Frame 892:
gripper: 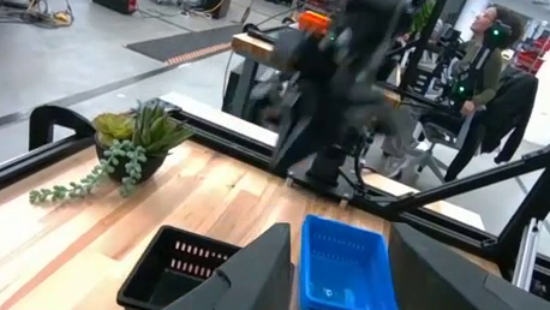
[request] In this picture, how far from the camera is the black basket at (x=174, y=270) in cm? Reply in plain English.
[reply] 46.1 centimeters.
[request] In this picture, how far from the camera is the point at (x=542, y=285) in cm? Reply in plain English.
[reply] Maybe 65.8 centimeters.
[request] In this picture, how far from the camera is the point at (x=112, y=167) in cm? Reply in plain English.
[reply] The camera is 56.1 centimeters from the point at (x=112, y=167).
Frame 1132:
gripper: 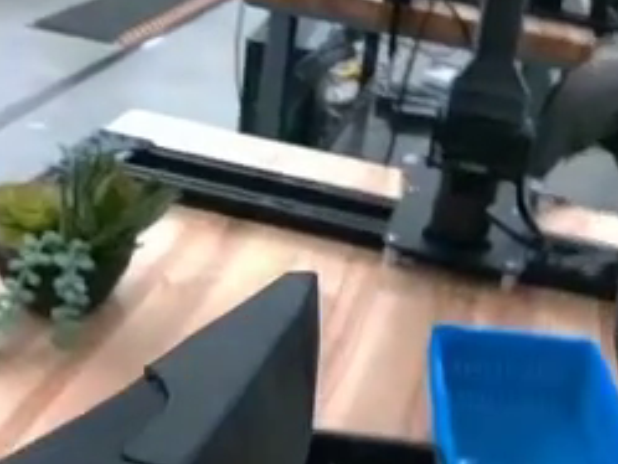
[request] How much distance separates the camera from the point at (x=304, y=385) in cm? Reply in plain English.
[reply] 9.4 centimeters or so.
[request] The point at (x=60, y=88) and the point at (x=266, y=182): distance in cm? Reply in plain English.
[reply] 249.3 centimeters or so.
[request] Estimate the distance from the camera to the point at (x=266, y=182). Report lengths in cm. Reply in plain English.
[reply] Its depth is about 80.4 centimeters.
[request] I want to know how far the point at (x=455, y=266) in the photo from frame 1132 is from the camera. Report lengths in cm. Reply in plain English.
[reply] About 70.5 centimeters from the camera.
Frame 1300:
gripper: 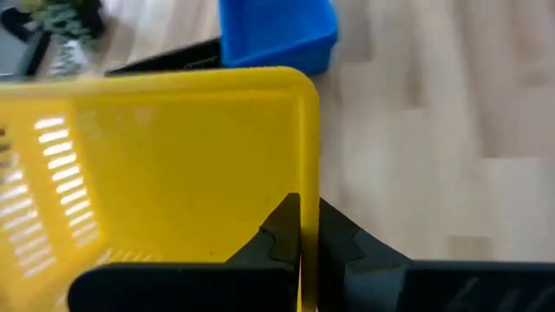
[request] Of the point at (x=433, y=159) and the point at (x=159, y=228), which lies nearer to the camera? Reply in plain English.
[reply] The point at (x=159, y=228) is closest.
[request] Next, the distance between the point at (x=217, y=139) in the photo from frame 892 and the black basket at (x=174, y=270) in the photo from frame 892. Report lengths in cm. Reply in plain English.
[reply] Just about 35.2 centimeters.
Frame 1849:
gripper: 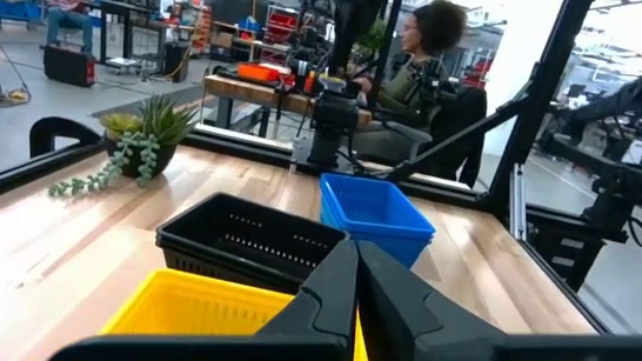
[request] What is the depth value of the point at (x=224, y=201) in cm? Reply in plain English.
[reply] Looks like 43.7 centimeters.
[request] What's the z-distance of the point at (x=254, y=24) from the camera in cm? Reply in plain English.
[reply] It's about 428.2 centimeters away.
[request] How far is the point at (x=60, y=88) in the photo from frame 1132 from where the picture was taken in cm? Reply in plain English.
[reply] It's 308.8 centimeters away.
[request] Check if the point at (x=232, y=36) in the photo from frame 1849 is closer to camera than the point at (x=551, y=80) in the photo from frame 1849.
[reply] No.
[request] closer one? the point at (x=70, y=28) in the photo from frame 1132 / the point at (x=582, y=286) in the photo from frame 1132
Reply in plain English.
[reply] The point at (x=582, y=286) in the photo from frame 1132, by the look of it.
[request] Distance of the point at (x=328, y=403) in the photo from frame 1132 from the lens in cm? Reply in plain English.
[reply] 55.7 centimeters from the camera.
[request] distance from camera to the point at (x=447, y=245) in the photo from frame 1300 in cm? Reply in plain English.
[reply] Estimated at 24.0 centimeters.
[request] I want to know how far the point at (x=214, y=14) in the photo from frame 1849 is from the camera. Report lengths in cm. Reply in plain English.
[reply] Estimated at 428.9 centimeters.
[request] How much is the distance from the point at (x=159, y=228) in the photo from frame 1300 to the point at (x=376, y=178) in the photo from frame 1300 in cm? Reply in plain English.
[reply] About 19.8 centimeters apart.
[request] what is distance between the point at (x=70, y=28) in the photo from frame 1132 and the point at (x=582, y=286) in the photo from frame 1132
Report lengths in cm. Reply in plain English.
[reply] Just about 339.0 centimeters.
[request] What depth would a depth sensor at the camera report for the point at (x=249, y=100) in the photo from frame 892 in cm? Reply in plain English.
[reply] The camera is 202.7 centimeters from the point at (x=249, y=100) in the photo from frame 892.
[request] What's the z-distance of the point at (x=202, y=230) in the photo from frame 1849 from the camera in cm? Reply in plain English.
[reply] Around 41.7 centimeters.
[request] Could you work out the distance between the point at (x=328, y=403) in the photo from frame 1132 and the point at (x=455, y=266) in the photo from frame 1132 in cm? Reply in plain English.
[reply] I get 20.6 centimeters.
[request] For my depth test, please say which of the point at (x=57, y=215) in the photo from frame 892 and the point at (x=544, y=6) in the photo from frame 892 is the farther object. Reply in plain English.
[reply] The more distant is the point at (x=544, y=6) in the photo from frame 892.
